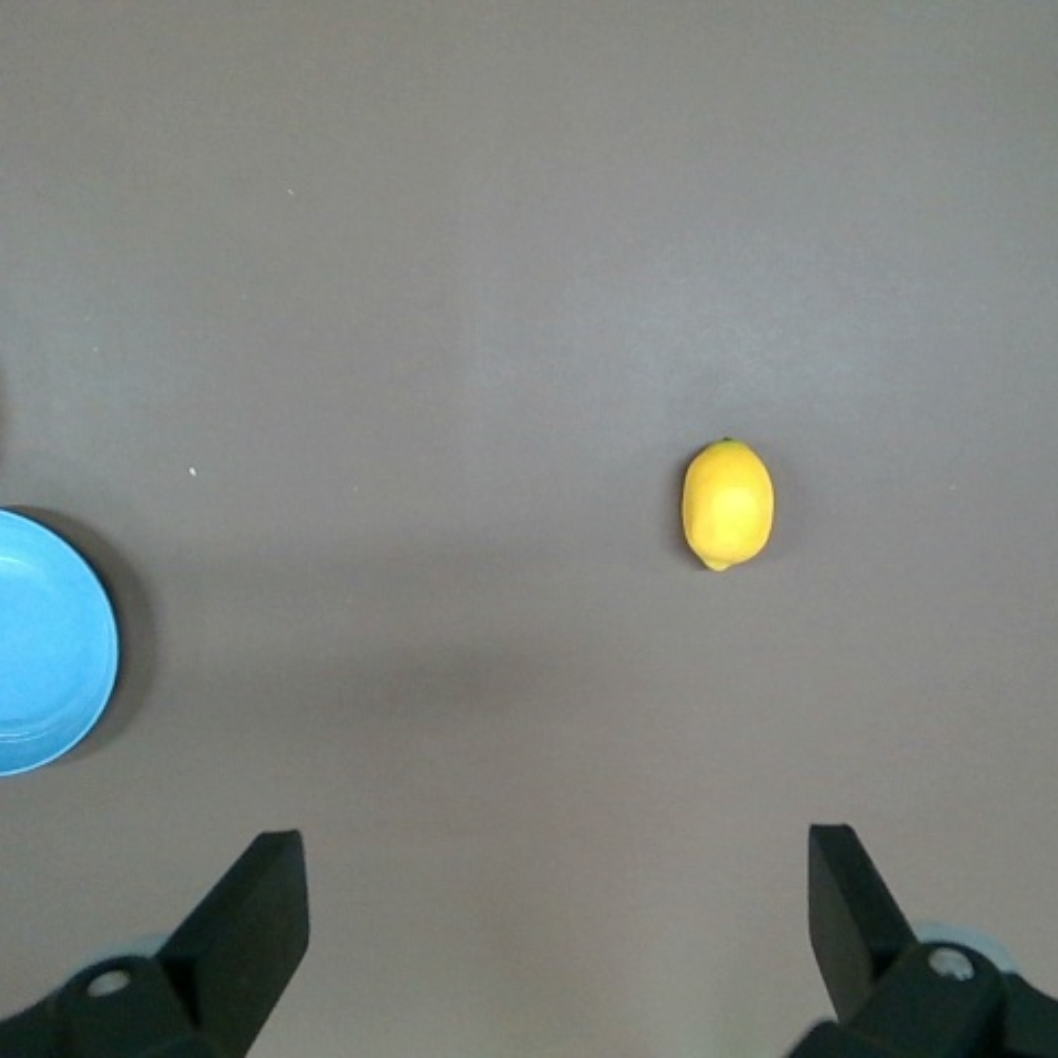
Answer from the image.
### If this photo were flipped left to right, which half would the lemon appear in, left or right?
Left

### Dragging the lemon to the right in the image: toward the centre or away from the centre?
Away from the centre

